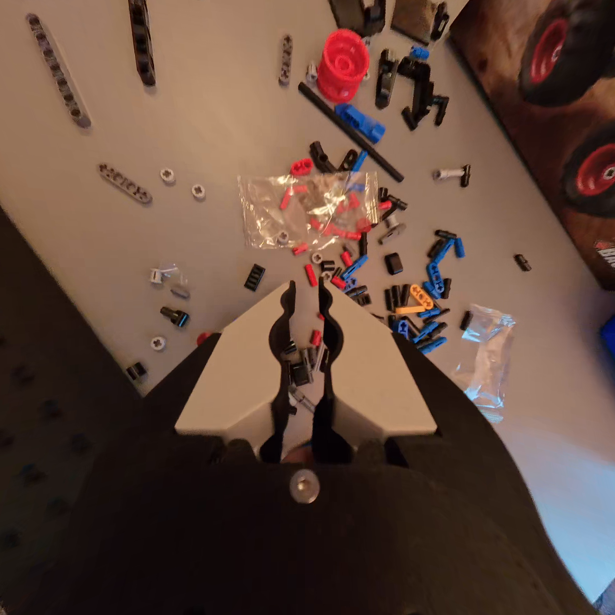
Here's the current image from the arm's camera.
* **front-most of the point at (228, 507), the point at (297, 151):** The point at (228, 507)
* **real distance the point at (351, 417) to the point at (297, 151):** 0.174 meters
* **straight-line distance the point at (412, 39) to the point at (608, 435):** 0.382 meters
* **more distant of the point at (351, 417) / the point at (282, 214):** The point at (282, 214)
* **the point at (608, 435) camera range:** 0.241 meters
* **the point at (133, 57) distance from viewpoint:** 0.153 meters
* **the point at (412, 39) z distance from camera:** 0.194 meters
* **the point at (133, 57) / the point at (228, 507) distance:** 0.231 meters
